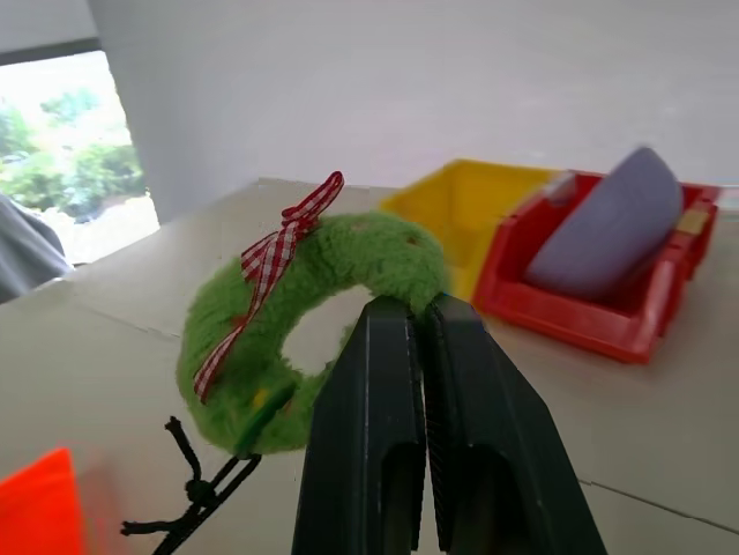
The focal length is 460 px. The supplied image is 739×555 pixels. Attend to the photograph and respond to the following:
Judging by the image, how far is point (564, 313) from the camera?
0.316 meters

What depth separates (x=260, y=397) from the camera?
109 millimetres

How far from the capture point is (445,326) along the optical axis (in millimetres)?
76

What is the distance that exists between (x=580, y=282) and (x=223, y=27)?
30.49 inches

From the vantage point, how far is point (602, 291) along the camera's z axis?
34.5cm

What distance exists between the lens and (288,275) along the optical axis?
0.111m

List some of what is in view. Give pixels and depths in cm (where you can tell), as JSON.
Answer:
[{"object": "fuzzy green ring tag", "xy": [313, 313]}, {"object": "red checked ribbon", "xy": [271, 260], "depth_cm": 10.8}]

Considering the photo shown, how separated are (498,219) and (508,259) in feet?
0.115

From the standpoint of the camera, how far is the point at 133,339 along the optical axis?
0.423 meters

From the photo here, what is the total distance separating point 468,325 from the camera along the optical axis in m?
0.077

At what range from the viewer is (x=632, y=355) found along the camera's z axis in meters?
0.294

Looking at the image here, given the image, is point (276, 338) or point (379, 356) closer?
point (379, 356)

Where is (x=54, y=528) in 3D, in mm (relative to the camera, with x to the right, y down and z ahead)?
(-172, 140, 251)

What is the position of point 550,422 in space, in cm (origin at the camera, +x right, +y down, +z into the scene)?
(2.6, 2.1, 6.4)

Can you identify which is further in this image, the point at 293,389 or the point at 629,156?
the point at 629,156

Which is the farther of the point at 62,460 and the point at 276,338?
the point at 62,460
